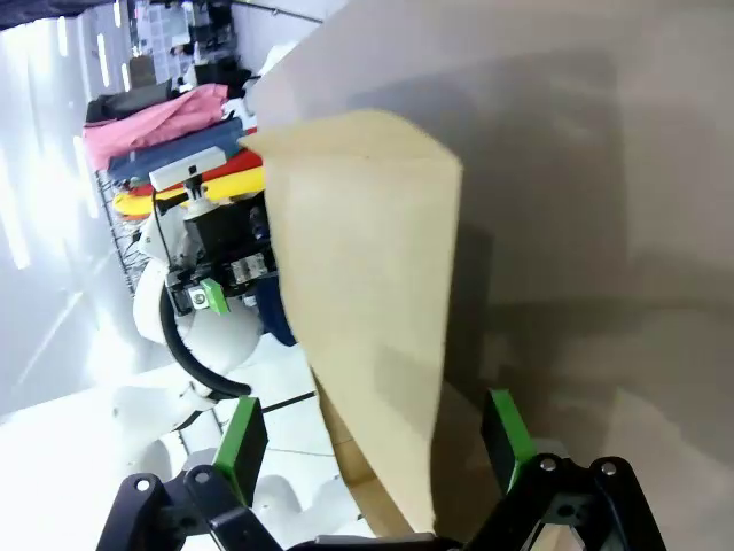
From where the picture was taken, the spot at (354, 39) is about 10 in away.
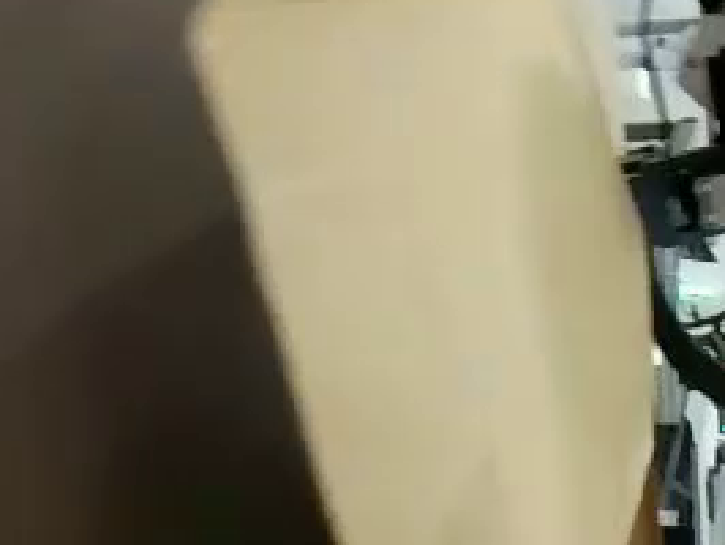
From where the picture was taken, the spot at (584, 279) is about 10 in away.
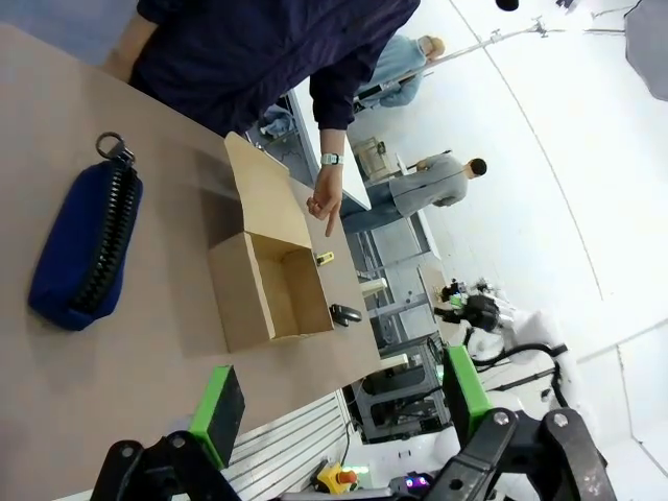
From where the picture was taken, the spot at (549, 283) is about 137 in away.
